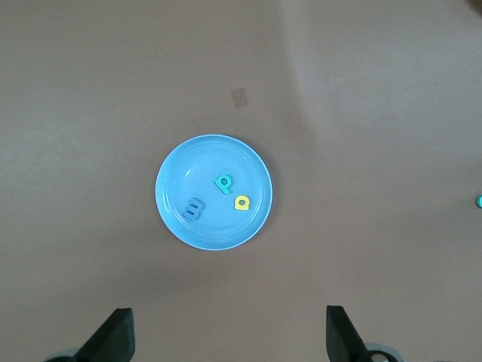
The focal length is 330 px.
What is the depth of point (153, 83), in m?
0.552
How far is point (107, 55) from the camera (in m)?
0.548
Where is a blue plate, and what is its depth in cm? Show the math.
Pixel: (212, 181)
Edges: (155, 192), (272, 192)
Apparent span = 272 - 155 = 117 px
Physical span: about 19.8 cm
Distance = focal length * physical span / apparent span = 330 * 19.8 / 117 = 55.8 cm
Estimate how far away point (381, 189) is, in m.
0.569
